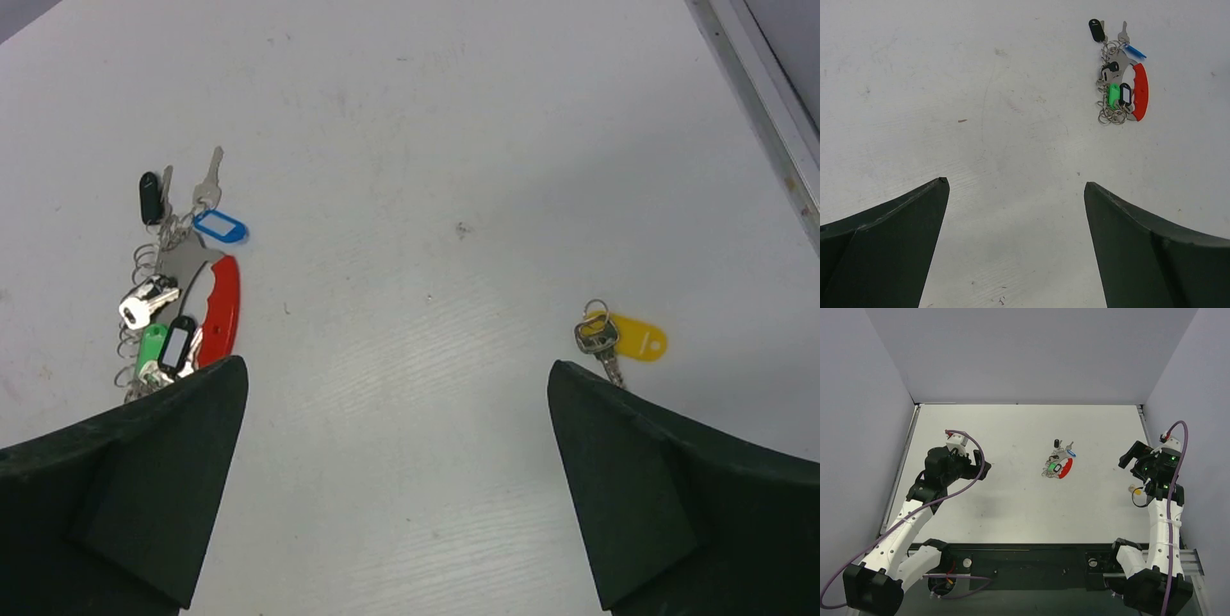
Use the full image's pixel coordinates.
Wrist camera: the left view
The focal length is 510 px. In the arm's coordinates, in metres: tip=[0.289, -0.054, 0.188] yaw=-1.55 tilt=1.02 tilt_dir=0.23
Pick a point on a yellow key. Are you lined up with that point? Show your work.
Yellow key: pixel (615, 338)
Where the gripper would land, going straight down: (496, 369)
Gap right in the picture ≈ 0.073 m
Gap up in the picture ≈ 0.018 m
Picture right, in the arm's axes = (cos(yaw), sin(yaw)) = (cos(-1.55), sin(-1.55)) = (0.021, -1.000)
Picture up, in the arm's axes = (-sin(yaw), cos(yaw)) = (1.000, 0.021)
Move = gap right × picture right + gap up × picture up = 0.073 × (0.021, -1.000) + 0.018 × (1.000, 0.021) = (0.020, -0.073) m
New position = tip + move = (0.289, -0.054) + (0.020, -0.073) = (0.309, -0.127) m
Length of the move = √(0.020² + (-0.073)²) = 0.076 m
Lined up (within 0.02 m)? 0.076 ≥ 0.02, so no
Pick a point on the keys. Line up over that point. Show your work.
Keys: pixel (166, 283)
Where the gripper would land, going straight down: (496, 369)
Gap right in the picture ≈ -0.268 m
Gap up in the picture ≈ 0.070 m
Picture right, in the arm's axes = (cos(yaw), sin(yaw)) = (cos(-1.55), sin(-1.55)) = (0.021, -1.000)
Picture up, in the arm's axes = (-sin(yaw), cos(yaw)) = (1.000, 0.021)
Move = gap right × picture right + gap up × picture up = -0.268 × (0.021, -1.000) + 0.070 × (1.000, 0.021) = (0.064, 0.269) m
New position = tip + move = (0.289, -0.054) + (0.064, 0.269) = (0.353, 0.215) m
Length of the move = √(0.064² + 0.269²) = 0.277 m
Lined up to begin with (within 0.02 m)? 0.277 ≥ 0.02, so no
